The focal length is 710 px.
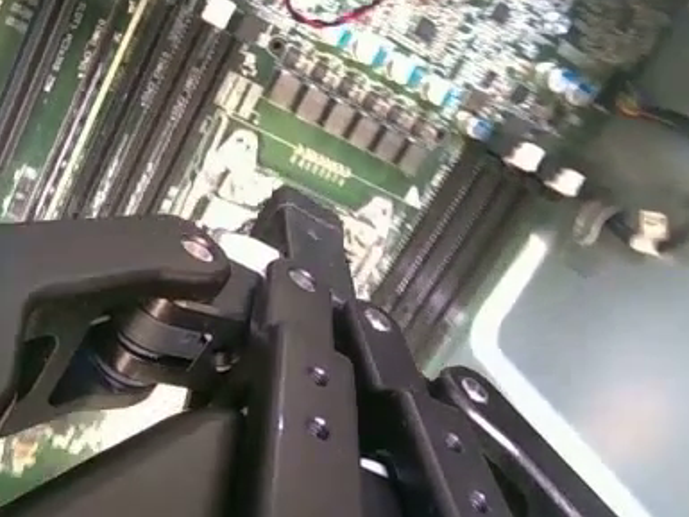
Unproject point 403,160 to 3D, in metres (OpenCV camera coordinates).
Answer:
(0.020, -0.033, 0.243)

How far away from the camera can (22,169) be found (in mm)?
209

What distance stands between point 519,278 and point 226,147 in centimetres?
12.8

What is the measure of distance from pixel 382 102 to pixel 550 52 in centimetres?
6.2

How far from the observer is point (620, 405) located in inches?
9.06

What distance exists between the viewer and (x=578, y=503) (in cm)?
10.3

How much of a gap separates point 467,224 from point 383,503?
0.621 feet

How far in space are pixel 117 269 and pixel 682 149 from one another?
7.96 inches

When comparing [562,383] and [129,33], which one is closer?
[129,33]

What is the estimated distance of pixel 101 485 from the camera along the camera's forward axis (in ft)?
0.22

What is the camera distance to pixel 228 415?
8.7 cm

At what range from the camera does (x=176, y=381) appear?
109 mm

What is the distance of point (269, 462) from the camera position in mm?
73

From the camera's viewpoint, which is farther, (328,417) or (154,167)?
(154,167)

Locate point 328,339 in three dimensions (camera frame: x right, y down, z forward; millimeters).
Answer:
(-3, 12, 105)

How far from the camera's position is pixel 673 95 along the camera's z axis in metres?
0.25

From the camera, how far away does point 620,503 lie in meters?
0.22

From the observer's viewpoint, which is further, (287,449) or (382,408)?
(382,408)

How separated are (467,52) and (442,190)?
0.05m

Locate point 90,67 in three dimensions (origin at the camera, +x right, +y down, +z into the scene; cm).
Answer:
(-7.5, -5.7, 20.3)

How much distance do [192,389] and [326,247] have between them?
0.142ft

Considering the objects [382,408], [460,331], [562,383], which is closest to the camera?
[382,408]

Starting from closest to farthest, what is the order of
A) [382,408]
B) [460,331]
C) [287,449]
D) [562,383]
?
[287,449] → [382,408] → [562,383] → [460,331]
